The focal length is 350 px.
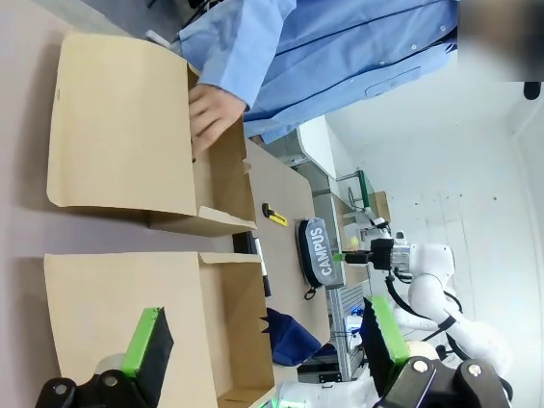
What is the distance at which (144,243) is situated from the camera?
454mm

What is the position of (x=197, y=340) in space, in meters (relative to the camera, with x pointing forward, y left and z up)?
(0.387, 0.088, -0.162)

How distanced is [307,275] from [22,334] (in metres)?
0.848

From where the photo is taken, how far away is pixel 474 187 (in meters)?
3.512

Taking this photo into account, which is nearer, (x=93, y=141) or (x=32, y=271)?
(x=32, y=271)

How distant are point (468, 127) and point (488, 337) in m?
3.592

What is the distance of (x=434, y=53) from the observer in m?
0.694

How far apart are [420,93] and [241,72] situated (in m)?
3.003

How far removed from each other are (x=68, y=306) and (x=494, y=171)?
13.861 ft

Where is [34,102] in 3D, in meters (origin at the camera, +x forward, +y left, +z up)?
(0.321, 0.269, 0.118)

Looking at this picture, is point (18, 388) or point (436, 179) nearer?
point (18, 388)

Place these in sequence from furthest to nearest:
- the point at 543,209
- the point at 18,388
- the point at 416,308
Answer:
the point at 543,209
the point at 416,308
the point at 18,388

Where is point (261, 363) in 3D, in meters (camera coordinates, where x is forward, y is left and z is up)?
(0.564, 0.017, -0.277)

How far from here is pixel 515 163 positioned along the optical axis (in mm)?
3366

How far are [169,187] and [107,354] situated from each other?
20.6 centimetres

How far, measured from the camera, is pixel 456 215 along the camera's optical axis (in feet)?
11.638

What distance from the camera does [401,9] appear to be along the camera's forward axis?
2.042ft

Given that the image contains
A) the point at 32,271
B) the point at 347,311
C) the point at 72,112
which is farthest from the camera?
the point at 347,311

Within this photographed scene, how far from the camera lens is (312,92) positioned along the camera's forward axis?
780 millimetres

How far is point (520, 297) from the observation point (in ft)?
10.169

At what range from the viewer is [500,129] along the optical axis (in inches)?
137.41

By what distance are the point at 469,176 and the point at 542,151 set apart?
0.953 m

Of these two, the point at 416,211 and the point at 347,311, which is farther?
the point at 416,211
